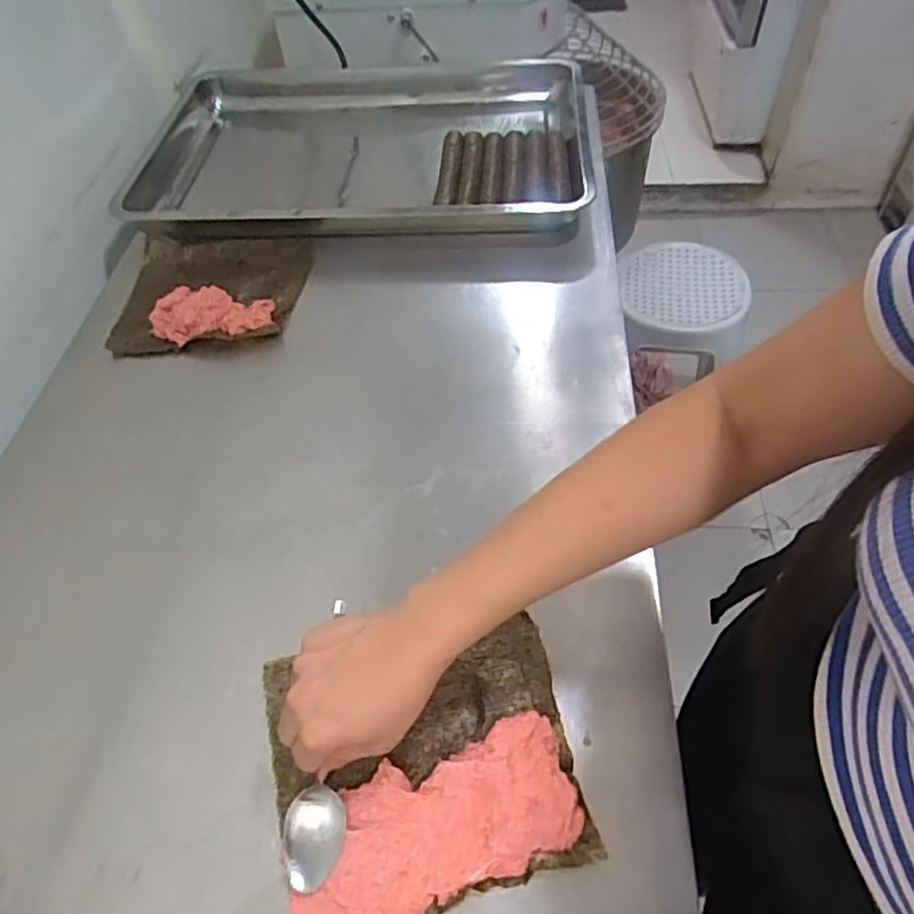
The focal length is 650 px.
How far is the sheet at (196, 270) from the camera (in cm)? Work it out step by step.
Endpoints: (107, 347), (311, 247)
Real span ≈ 26.3 cm
Span in pixels = √((311 − 107)² + (347 − 247)²) = 227 px
Distance from the camera = focal length × real span / span in pixels = 650 × 26.3 / 227 = 75.3 cm
